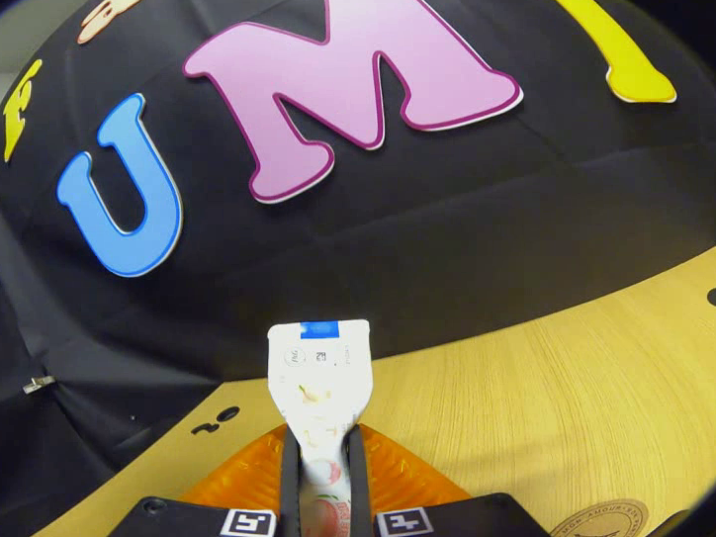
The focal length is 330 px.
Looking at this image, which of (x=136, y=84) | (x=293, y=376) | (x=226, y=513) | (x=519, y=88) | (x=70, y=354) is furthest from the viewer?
(x=70, y=354)

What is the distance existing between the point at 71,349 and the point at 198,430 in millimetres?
495

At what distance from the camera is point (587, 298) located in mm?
369

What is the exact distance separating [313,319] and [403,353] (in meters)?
0.154

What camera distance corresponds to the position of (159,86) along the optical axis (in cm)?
33.3

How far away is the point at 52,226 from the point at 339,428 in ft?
2.640

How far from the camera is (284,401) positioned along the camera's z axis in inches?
4.62

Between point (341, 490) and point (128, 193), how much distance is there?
21.65 inches

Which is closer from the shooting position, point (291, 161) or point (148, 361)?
point (291, 161)

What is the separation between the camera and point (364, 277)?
42.5 centimetres

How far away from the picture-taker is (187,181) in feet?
1.298

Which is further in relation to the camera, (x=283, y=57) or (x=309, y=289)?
(x=309, y=289)

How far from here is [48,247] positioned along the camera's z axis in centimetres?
50.5

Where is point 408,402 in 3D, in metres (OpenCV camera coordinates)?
(0.066, 0.183, 0.354)

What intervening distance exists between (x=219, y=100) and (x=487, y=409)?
1.730 feet

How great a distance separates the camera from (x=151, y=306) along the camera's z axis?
51.6cm

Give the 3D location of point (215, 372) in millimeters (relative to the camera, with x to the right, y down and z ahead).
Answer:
(-300, 249, 592)

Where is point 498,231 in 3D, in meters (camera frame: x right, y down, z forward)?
(0.175, -0.053, 0.364)

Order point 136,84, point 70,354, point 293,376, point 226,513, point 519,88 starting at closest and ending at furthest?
point 226,513 < point 293,376 < point 519,88 < point 136,84 < point 70,354

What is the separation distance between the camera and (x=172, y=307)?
0.509 meters

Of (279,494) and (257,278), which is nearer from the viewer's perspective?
(279,494)

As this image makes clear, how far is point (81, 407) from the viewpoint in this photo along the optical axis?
0.555 m

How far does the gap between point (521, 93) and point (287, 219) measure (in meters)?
0.351
